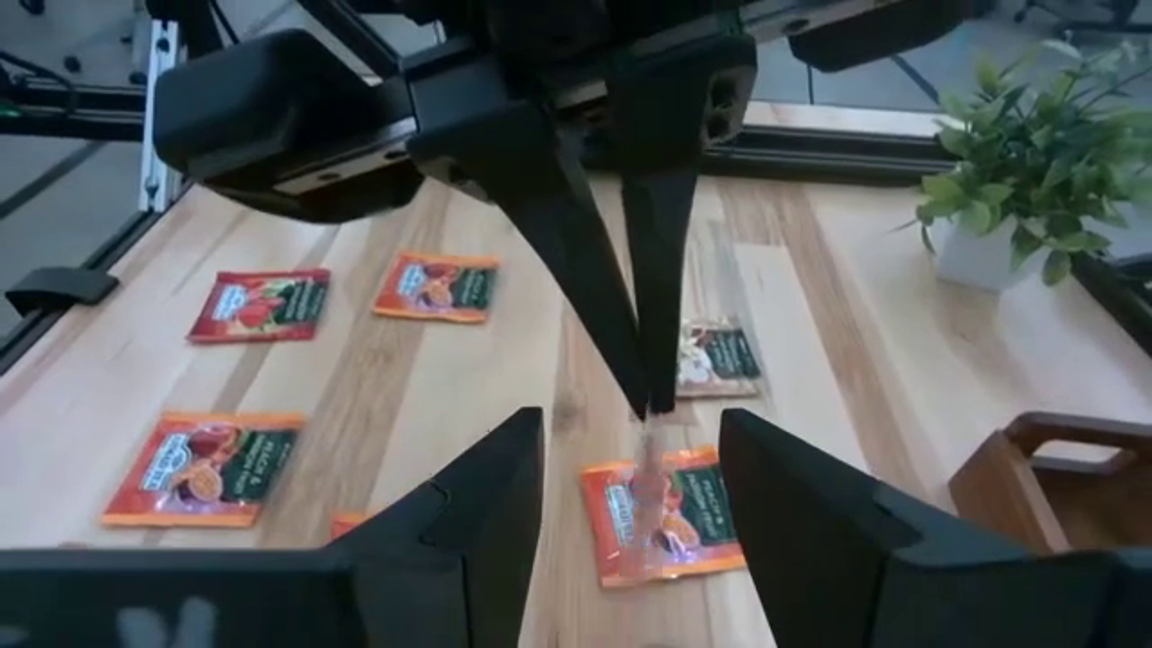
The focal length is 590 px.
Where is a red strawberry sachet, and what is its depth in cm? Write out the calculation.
Location: (265, 305)
Edges: (204, 308), (323, 303)
Size in pixels = sqrt((323 - 204)**2 + (308 - 303)**2) = 119 px
Physical size ~ 7.6 cm
Distance = focal length * physical size / size in pixels = 590 * 7.6 / 119 = 37.7 cm
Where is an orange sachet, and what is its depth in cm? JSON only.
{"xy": [198, 483], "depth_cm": 28.9}
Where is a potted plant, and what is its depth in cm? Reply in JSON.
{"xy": [1053, 150], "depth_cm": 35.0}
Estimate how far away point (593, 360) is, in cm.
36.7
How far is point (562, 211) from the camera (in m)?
0.133
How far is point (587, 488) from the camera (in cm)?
29.8
